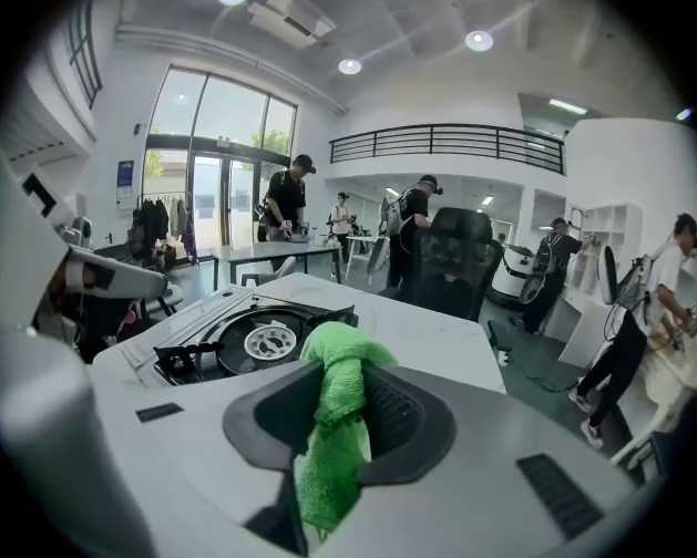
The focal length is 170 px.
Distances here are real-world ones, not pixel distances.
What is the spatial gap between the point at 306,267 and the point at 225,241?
8.660 feet

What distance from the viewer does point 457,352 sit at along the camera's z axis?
324 mm

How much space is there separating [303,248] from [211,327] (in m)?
1.315

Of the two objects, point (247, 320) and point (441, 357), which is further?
point (441, 357)

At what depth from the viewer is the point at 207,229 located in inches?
115.11

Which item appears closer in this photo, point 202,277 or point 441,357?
point 441,357

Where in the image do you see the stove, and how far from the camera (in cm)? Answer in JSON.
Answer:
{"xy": [247, 340], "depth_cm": 18.8}

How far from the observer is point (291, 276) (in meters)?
0.643

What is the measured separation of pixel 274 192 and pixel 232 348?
194.5 centimetres

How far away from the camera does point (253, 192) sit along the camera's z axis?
11.395ft

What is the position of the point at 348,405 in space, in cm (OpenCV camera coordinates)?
(0.0, 6.8, 7.8)

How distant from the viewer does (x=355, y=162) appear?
160.56 inches

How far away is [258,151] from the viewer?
3153 millimetres

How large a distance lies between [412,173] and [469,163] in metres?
1.256

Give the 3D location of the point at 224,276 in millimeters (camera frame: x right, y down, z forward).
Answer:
(-2082, -44, 2423)

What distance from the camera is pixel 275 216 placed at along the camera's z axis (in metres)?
1.704

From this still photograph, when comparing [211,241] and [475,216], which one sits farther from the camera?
[211,241]

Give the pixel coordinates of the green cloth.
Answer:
(335, 430)

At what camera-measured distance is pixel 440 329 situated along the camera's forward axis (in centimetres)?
40.5
